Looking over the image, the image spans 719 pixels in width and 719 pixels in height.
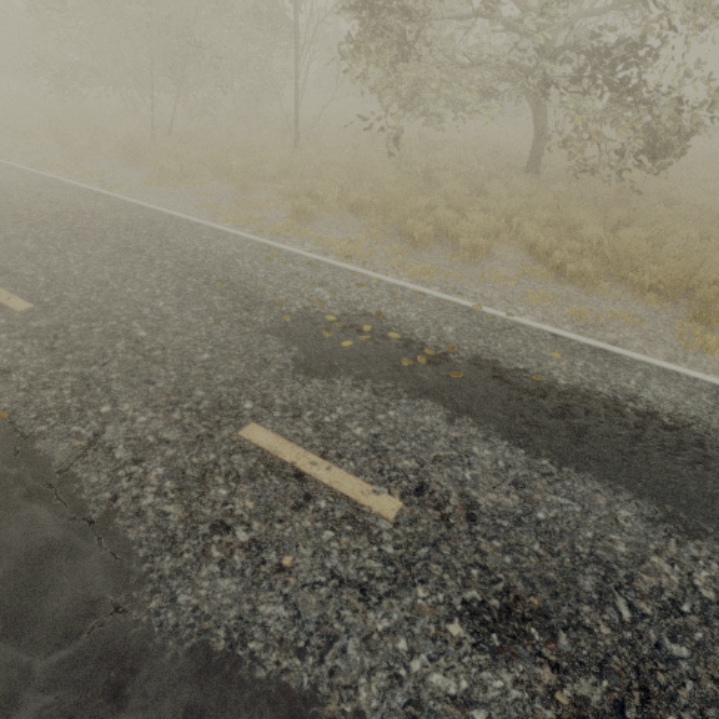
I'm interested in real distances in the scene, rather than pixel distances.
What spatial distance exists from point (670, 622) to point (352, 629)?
6.21ft

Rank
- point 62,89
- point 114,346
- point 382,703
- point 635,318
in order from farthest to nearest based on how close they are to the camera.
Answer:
point 62,89 → point 635,318 → point 114,346 → point 382,703

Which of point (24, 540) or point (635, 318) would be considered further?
point (635, 318)

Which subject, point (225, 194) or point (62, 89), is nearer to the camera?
point (225, 194)

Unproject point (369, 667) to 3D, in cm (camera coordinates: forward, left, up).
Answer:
(270, -7, -163)

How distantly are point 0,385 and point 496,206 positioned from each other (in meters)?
9.85

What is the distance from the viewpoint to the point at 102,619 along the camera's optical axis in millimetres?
2923

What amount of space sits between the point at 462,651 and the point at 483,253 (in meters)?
6.74

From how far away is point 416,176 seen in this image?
518 inches

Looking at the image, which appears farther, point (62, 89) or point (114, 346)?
point (62, 89)

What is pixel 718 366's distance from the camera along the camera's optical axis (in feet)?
18.5

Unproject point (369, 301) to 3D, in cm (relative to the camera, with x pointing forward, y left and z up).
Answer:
(634, -15, 81)

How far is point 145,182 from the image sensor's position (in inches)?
456

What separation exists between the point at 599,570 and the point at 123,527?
3.16 metres

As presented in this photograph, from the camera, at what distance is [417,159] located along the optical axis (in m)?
14.1

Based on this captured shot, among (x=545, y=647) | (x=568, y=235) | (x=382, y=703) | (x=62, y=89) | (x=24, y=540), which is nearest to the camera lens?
(x=382, y=703)

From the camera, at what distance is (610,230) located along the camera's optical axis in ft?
33.3

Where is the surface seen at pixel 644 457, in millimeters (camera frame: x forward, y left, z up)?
(3989, -2449, -830)

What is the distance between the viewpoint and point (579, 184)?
1277cm

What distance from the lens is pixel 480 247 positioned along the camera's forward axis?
824 centimetres

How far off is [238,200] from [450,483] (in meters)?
9.05

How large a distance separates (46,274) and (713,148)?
27.0m

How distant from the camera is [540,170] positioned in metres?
13.7
